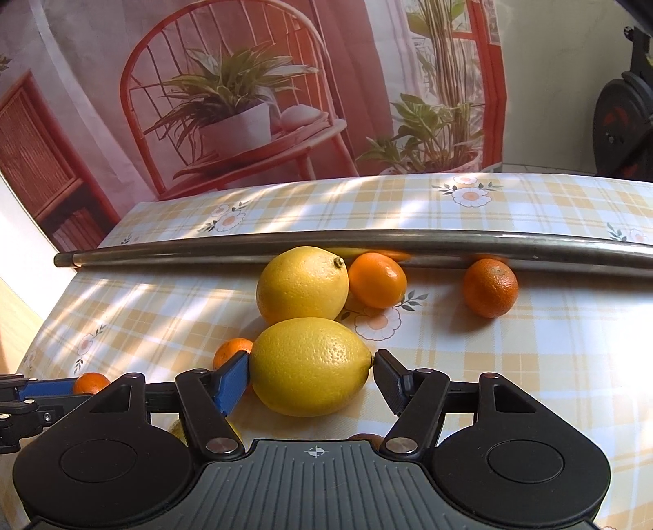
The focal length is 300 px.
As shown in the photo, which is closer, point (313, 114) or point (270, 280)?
point (270, 280)

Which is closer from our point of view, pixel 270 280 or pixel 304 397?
pixel 304 397

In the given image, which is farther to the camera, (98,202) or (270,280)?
(98,202)

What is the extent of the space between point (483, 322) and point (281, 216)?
0.741 feet

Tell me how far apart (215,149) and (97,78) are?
297 millimetres

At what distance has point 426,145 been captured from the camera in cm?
65.7

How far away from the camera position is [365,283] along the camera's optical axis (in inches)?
7.49

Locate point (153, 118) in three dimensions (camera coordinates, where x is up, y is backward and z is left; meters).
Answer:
(0.315, -0.457, 0.301)

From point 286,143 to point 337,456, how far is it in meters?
0.611

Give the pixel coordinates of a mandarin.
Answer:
(378,280)

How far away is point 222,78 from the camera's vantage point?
0.448 meters

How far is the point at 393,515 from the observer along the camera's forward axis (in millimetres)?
37

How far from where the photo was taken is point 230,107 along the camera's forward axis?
1.608 feet

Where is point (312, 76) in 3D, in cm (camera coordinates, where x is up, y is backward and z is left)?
(40.7, -49.6, 0.1)

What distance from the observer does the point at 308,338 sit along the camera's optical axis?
133 millimetres

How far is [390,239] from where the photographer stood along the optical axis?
0.205 meters

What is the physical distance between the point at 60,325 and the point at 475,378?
19.26 inches

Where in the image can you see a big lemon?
(311, 366)

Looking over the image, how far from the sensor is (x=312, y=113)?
54.7 cm
